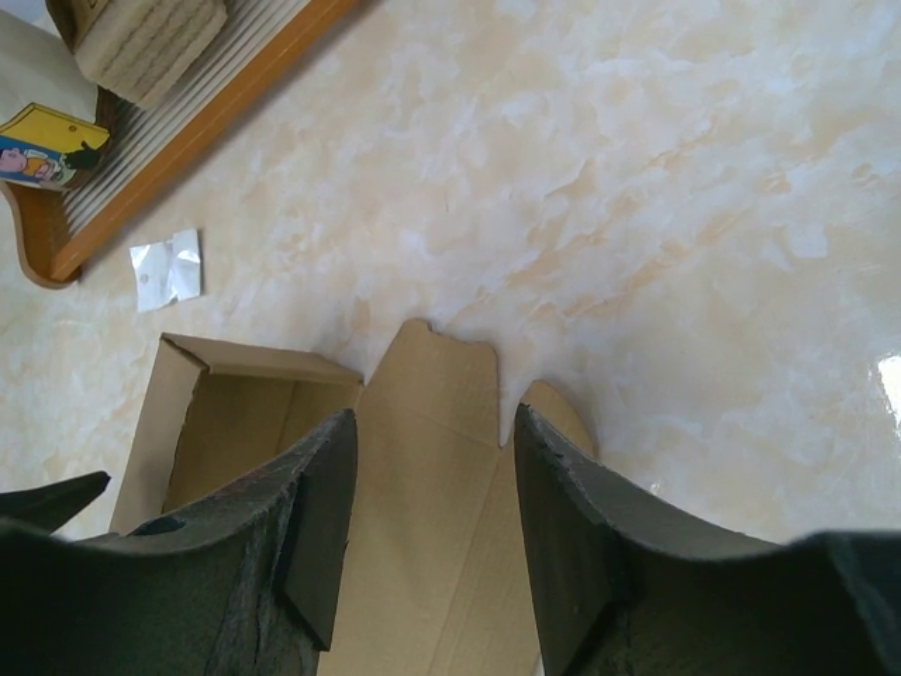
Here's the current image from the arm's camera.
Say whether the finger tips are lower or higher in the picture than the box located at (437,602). higher
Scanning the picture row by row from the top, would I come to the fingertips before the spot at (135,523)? yes
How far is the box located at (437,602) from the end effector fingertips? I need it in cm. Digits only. 17.3
